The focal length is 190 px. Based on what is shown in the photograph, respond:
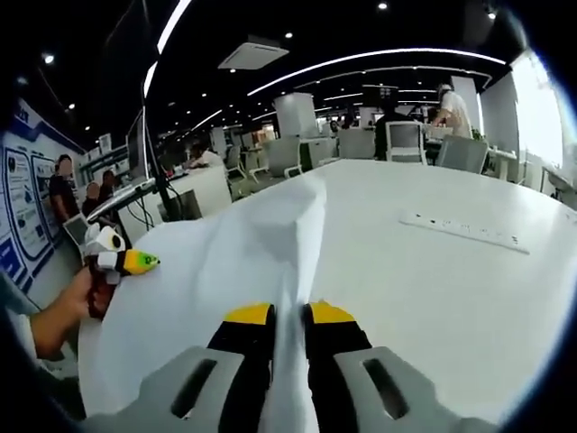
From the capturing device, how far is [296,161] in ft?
7.025

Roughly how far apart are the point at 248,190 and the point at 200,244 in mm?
1912

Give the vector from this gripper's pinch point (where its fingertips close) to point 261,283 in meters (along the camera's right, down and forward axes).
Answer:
(-0.047, 0.026, 0.102)

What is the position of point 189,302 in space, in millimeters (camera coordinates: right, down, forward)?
(-130, 110, 207)

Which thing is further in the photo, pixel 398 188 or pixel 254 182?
pixel 254 182

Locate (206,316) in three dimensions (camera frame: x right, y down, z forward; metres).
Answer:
(-0.096, 0.113, 0.186)

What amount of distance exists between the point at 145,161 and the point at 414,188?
2.612ft

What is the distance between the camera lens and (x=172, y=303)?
206 mm

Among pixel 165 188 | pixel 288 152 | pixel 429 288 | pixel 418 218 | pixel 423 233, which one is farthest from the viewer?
pixel 288 152

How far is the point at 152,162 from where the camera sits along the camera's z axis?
57.2 centimetres

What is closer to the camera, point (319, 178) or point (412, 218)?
point (412, 218)

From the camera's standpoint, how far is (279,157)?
226.8cm

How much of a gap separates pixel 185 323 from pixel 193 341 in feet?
0.103

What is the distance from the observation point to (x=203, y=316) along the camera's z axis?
18.6cm

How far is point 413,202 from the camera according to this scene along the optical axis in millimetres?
363

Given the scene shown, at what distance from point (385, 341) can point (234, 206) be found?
1.582ft

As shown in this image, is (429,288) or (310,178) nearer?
(429,288)

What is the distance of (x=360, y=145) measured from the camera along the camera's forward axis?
307.1 centimetres

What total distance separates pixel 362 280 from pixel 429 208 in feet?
0.851

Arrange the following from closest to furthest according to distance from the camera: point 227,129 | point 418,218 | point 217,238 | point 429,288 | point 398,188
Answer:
point 429,288, point 418,218, point 217,238, point 398,188, point 227,129

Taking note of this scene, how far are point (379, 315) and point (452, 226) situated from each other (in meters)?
0.238

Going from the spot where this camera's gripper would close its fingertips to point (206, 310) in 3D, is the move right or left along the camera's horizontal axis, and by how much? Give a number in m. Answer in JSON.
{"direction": "left", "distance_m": 0.111}

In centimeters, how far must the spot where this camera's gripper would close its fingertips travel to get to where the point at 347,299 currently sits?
8.2

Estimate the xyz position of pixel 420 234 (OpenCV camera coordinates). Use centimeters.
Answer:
(21.4, 2.6, 25.5)

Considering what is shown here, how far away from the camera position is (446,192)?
0.379 meters

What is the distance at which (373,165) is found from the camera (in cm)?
75.2

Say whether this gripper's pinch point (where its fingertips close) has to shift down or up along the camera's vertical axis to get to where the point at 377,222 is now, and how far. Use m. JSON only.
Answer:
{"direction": "up", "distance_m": 0.049}
